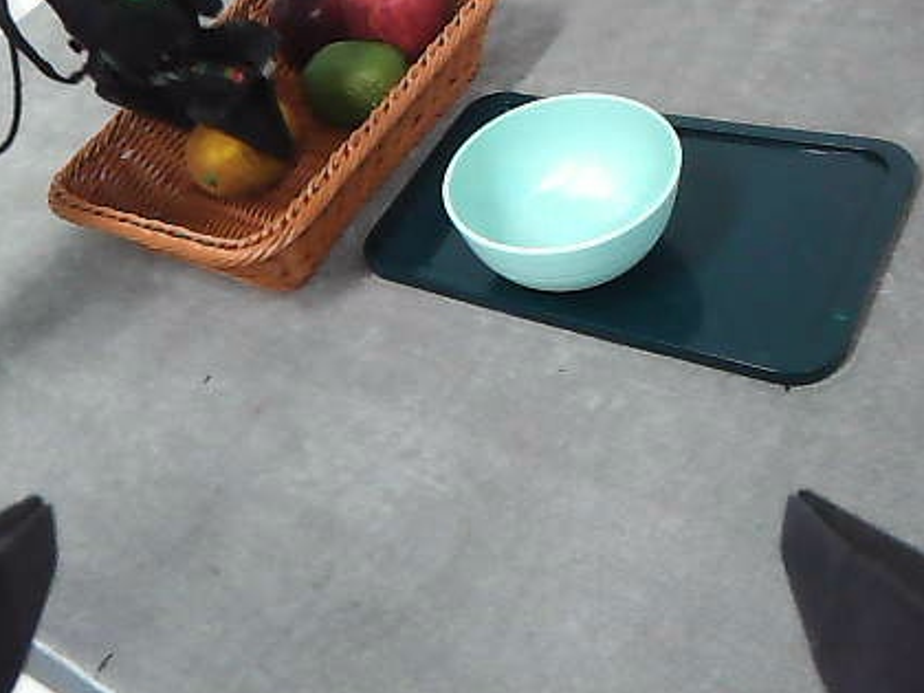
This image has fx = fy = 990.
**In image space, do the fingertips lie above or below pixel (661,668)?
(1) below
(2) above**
2

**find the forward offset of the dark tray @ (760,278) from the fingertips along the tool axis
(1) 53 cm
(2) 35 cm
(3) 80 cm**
2

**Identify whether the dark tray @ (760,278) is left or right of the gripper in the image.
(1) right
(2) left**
1

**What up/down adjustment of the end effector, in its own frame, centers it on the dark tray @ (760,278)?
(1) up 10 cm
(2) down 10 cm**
2

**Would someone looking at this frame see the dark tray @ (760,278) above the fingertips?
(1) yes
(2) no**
1

